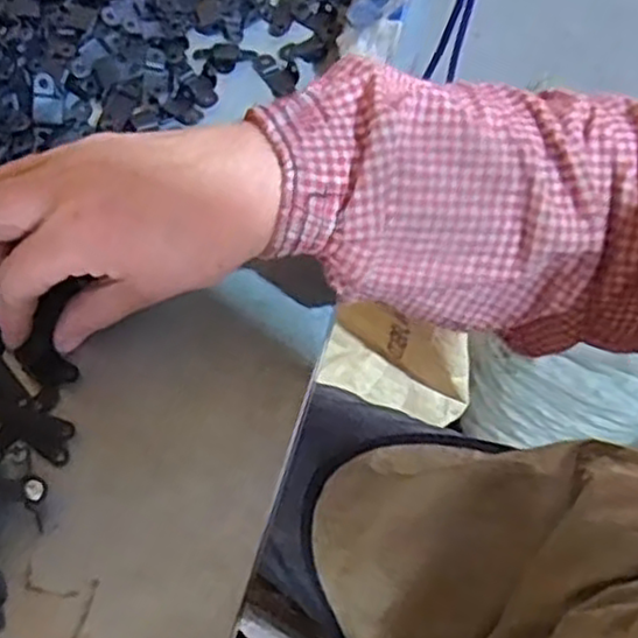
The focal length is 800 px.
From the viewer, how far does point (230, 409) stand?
0.36 metres

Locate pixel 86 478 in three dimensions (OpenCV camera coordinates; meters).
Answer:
(-0.100, 0.069, 0.337)

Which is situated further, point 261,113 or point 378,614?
point 378,614

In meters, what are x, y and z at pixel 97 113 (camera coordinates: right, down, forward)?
(-0.118, -0.108, 0.424)

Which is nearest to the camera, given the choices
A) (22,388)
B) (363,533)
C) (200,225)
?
(200,225)

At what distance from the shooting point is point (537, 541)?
0.49 metres

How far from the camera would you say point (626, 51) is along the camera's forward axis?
1783mm

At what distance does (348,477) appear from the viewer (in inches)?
20.57

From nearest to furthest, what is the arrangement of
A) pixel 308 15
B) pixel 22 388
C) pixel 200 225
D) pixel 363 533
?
pixel 200 225
pixel 22 388
pixel 308 15
pixel 363 533

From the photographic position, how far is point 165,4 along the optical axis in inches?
17.83

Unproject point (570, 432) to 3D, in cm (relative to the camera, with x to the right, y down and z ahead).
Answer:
(33.3, 15.2, 109.3)

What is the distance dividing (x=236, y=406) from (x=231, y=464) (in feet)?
0.09

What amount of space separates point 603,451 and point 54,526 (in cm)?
34.5

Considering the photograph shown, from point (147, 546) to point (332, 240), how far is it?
14.7cm

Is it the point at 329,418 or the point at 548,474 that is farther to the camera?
the point at 329,418

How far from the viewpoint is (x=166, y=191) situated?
30.4cm

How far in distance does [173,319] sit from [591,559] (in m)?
0.28

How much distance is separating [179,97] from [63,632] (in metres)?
0.27

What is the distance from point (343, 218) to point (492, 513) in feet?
0.87

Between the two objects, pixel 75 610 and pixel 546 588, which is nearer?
pixel 75 610

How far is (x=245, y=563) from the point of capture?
31.9cm

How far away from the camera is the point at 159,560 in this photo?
32.2 centimetres

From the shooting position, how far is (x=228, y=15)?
17.84 inches
